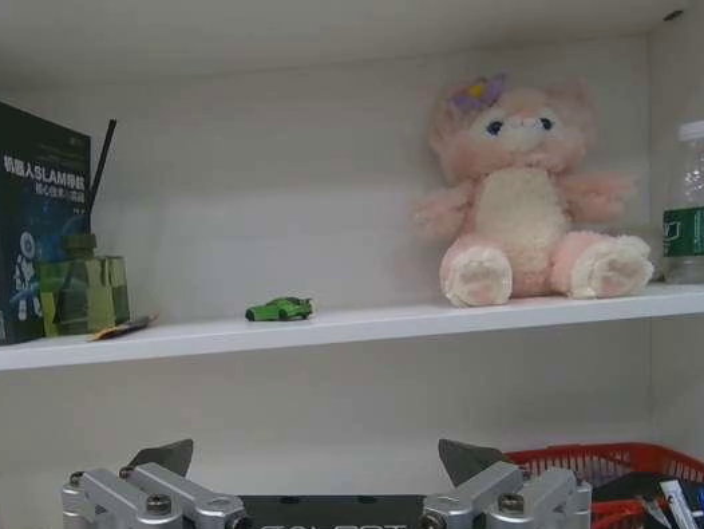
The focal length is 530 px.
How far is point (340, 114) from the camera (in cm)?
70.7
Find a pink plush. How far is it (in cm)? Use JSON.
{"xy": [511, 146], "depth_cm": 60.0}
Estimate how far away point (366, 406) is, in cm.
75.4
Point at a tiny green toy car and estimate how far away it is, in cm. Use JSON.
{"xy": [285, 308], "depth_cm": 55.9}
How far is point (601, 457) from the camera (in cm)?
74.7
